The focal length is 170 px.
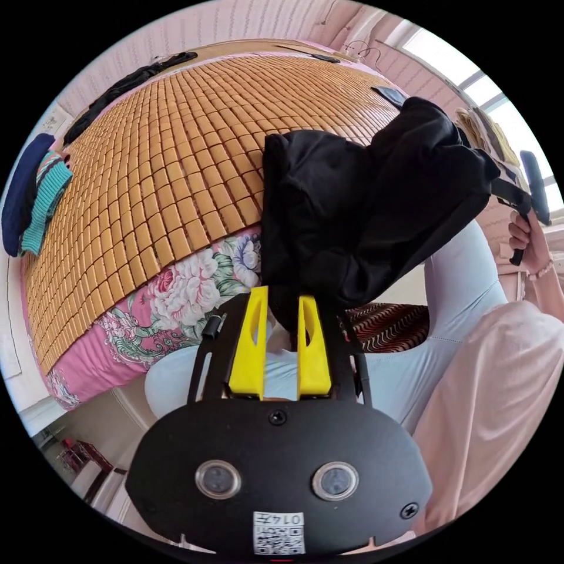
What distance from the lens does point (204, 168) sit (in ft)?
0.676

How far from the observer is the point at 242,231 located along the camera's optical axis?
0.697 feet

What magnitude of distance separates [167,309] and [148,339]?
67mm

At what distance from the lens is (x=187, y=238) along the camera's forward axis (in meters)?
0.195

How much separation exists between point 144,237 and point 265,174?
20.3 centimetres

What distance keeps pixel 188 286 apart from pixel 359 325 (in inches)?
18.11

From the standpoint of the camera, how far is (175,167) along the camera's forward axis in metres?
0.193

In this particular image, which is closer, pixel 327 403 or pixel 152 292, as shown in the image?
pixel 327 403

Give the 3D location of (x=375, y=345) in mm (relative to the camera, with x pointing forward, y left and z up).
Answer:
(340, -213, -133)

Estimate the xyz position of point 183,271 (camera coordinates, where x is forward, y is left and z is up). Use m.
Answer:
(0.196, 0.135, 0.022)

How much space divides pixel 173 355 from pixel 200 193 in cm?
24.8

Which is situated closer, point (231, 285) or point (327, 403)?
point (327, 403)

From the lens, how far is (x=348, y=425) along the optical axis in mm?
42

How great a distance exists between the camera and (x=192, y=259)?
0.654 feet

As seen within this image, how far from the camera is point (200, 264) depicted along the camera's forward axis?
0.202 metres

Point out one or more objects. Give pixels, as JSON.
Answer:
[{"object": "shirt", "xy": [363, 211]}]

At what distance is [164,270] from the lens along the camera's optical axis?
7.56 inches

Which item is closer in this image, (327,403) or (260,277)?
(327,403)
